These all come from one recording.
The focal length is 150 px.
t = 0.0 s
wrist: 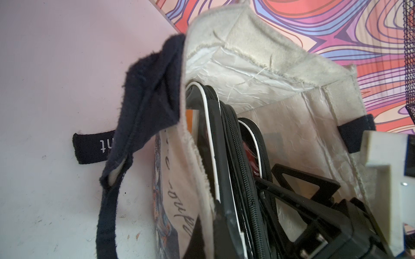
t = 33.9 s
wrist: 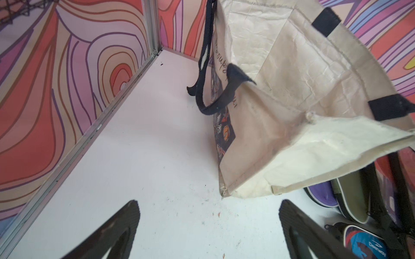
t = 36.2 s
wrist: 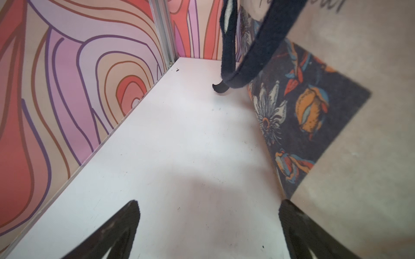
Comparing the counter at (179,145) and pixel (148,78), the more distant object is pixel (148,78).
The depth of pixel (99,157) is 22.4 centimetres.
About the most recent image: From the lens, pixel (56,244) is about 15.7 centimetres away.
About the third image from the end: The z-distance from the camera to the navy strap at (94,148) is 19.4 centimetres.
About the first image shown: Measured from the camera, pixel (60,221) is 15.9 centimetres away.
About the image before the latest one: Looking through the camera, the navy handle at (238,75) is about 15.7 centimetres away.
